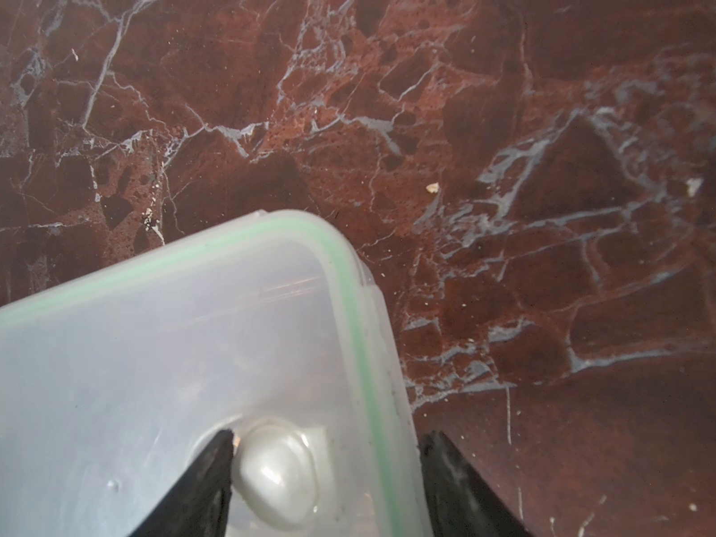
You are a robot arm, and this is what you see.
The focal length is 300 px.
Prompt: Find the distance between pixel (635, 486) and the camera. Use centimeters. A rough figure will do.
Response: 13 cm or so.

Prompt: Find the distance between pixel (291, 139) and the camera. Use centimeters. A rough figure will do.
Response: 17 cm or so.

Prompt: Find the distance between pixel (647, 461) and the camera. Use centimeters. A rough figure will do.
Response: 13 cm or so.

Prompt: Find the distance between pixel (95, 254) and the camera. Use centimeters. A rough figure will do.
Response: 20 cm or so.

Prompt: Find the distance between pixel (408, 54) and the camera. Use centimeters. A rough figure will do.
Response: 16 cm or so.

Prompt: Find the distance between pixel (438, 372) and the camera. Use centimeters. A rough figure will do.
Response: 15 cm or so.

